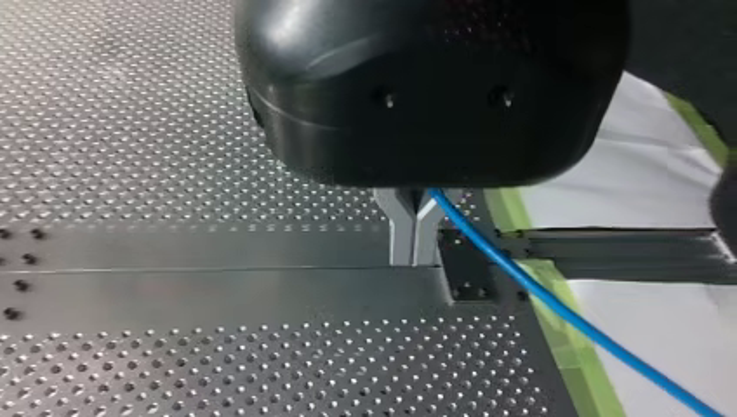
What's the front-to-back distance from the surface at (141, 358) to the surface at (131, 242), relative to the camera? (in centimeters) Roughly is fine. 8
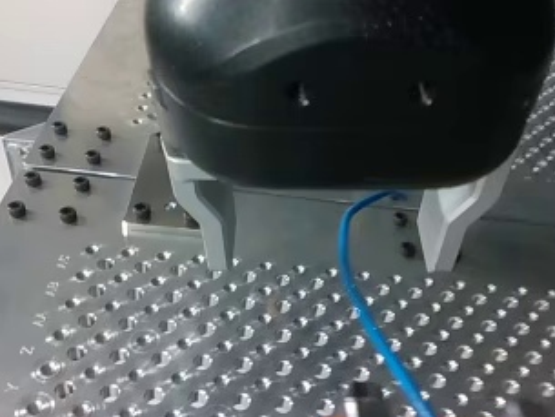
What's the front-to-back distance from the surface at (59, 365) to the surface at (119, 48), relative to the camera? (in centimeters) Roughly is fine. 25
